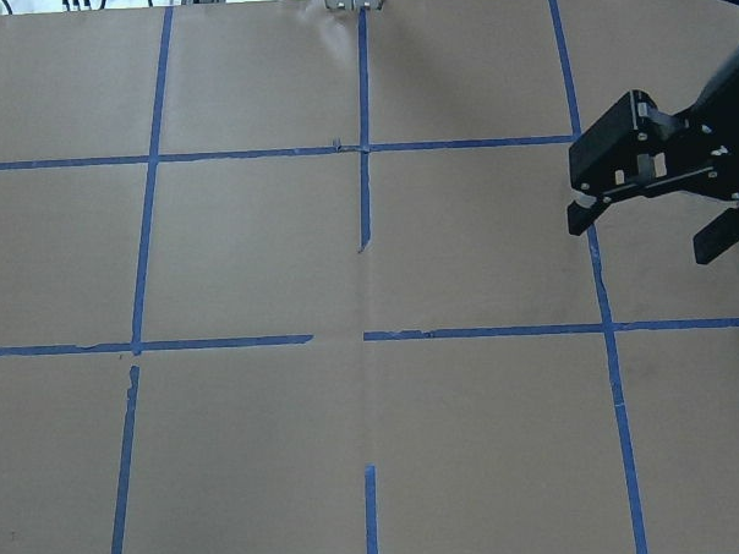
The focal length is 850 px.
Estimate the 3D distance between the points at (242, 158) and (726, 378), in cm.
57.2
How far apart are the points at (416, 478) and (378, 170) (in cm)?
36.0
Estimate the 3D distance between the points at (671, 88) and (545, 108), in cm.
15.0
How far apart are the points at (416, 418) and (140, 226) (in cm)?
38.1
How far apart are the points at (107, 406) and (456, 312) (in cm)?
37.2
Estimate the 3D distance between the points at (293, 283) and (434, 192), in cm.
19.0
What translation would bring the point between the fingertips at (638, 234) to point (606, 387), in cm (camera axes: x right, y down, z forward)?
7.0, 11.1, 30.0
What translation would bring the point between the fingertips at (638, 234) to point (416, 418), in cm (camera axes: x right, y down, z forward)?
-11.8, 14.2, 29.4
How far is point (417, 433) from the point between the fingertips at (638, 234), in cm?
34.9
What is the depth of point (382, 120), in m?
0.997
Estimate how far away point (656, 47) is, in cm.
102.1
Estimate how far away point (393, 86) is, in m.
1.020
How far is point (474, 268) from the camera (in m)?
0.910
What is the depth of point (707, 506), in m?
0.796
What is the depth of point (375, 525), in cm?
80.0
